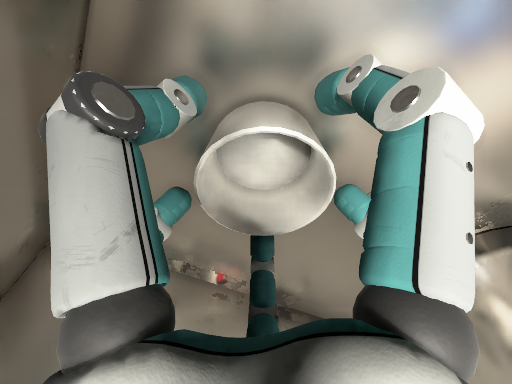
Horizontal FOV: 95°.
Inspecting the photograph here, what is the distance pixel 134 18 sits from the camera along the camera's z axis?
119mm

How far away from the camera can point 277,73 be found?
0.444 feet

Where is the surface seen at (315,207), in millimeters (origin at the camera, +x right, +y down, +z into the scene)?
(37, 10, 149)

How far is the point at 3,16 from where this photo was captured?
79 millimetres

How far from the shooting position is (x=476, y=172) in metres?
0.180

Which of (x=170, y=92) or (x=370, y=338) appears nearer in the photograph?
(x=370, y=338)

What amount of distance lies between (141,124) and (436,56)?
155 millimetres

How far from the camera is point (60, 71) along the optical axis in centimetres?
12.2

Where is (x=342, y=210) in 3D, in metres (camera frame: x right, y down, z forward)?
(0.054, 0.011, 0.147)

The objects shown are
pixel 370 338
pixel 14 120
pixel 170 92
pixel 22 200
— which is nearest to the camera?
pixel 370 338

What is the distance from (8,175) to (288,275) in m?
0.255

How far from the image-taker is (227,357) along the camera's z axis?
0.133ft

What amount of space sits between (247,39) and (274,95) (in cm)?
3.3

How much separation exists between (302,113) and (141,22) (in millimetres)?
100

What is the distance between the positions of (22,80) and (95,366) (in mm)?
124

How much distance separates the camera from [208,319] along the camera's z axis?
267 millimetres

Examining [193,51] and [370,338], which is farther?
[193,51]

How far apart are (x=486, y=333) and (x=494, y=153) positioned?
0.141 meters

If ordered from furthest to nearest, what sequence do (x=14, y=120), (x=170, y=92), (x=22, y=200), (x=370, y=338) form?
(x=22, y=200) → (x=14, y=120) → (x=170, y=92) → (x=370, y=338)

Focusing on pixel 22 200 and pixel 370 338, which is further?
pixel 22 200

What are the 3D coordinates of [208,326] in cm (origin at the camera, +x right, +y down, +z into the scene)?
(-5.3, 14.9, 26.2)

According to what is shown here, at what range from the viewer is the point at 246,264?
26.7cm

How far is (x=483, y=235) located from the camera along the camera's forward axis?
21.8 centimetres
